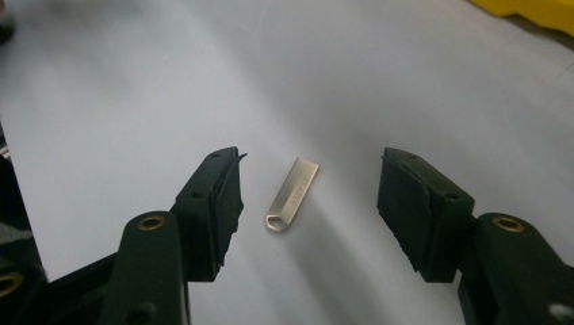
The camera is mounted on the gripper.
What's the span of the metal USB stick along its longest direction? My estimate is 3.9 cm.
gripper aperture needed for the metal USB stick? 1.2 cm wide.
